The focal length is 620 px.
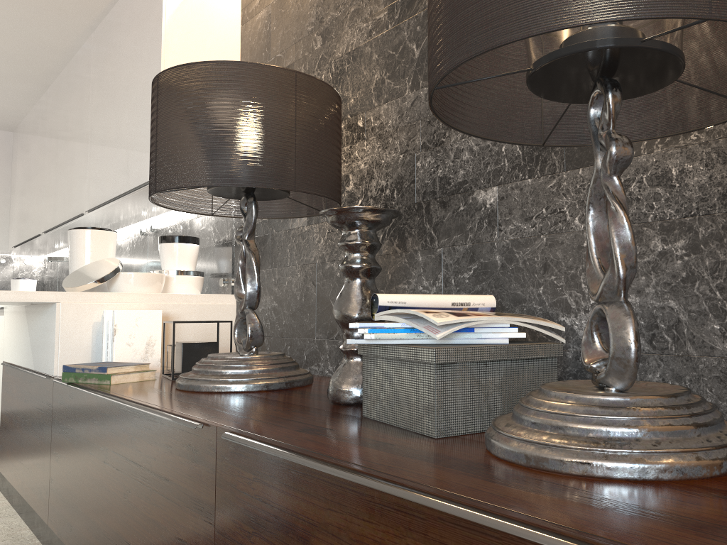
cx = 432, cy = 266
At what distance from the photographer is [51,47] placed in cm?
370

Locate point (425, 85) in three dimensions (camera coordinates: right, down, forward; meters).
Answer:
(-0.02, -0.55, 1.90)

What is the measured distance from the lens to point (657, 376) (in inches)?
51.2

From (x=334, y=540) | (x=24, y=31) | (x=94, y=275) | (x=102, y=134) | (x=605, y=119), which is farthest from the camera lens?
(x=24, y=31)

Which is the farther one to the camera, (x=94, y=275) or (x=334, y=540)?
(x=94, y=275)

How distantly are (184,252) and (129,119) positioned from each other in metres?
0.69

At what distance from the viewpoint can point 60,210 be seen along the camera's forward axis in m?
3.91

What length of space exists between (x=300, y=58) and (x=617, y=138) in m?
1.79

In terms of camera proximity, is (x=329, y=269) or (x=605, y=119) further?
(x=329, y=269)

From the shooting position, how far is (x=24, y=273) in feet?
18.6

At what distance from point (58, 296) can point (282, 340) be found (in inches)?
32.8

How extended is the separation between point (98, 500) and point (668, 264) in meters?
1.69

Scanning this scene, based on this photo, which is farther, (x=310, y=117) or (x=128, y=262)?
(x=128, y=262)

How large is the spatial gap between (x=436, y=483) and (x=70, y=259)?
2.44m

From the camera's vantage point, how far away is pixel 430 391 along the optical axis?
1111 mm

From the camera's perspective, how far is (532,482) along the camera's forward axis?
2.63 ft

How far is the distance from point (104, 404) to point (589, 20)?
169 centimetres

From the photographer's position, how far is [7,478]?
2.90m

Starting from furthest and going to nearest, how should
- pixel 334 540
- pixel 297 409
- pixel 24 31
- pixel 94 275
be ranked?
pixel 24 31 > pixel 94 275 > pixel 297 409 > pixel 334 540

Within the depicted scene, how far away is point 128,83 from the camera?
117 inches

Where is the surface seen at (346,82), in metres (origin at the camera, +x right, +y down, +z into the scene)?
(-0.30, -0.65, 2.22)

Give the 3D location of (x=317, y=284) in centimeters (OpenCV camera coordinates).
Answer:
(-42, 7, 230)

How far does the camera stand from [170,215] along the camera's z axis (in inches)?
134
